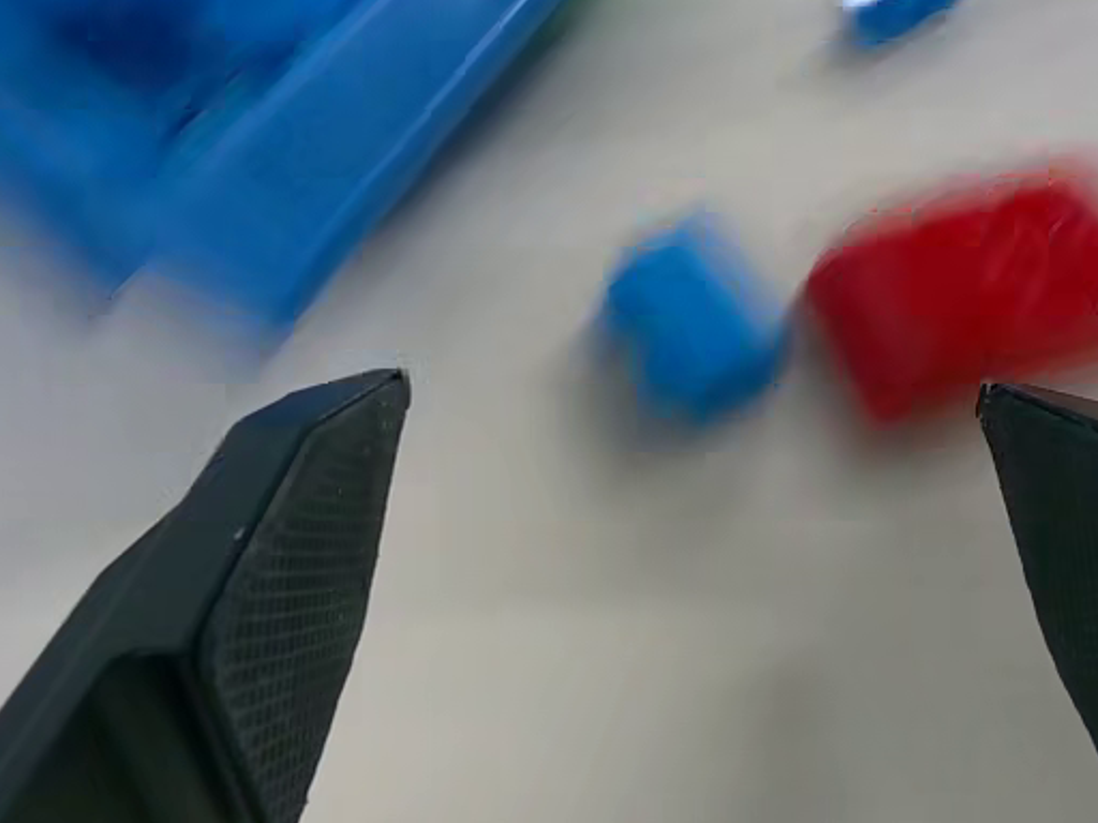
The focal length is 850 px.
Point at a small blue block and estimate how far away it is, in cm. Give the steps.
Position in the image: (693, 326)
Endpoints: (630, 248), (750, 399)
Size in the image = √((750 − 630)² + (399 − 248)²) = 193 px
Actual size ≈ 3.6 cm
Distance = focal length × actual size / size in the image = 850 × 3.6 / 193 = 15.9 cm
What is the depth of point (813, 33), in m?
0.206
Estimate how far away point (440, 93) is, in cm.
16.9
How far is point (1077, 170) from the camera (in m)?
0.164
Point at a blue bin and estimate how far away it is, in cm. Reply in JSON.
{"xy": [271, 159], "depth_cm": 14.8}
